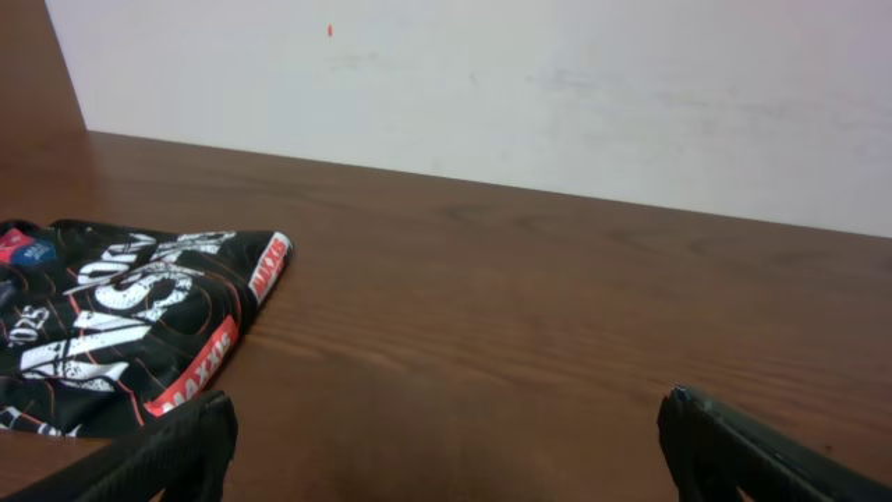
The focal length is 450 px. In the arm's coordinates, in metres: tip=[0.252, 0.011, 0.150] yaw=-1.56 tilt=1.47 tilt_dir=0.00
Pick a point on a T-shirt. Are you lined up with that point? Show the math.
T-shirt: pixel (131, 301)
Spot straight below the gripper: below the picture
Gap right in the picture ≈ -0.183 m
Gap up in the picture ≈ 0.156 m
Picture right, in the arm's axes = (cos(yaw), sin(yaw)) = (cos(-1.56), sin(-1.56)) = (0.011, -1.000)
Picture up, in the arm's axes = (-sin(yaw), cos(yaw)) = (1.000, 0.011)
Move = gap right * picture right + gap up * picture up = -0.183 * (0.011, -1.000) + 0.156 * (1.000, 0.011) = (0.154, 0.185) m
Goal = tip + move = (0.252, 0.011) + (0.154, 0.185) = (0.406, 0.196) m
Length of the move = sqrt(0.154^2 + 0.185^2) = 0.241 m
Lined up (within 0.02 m)? 0.241 >= 0.02, so no
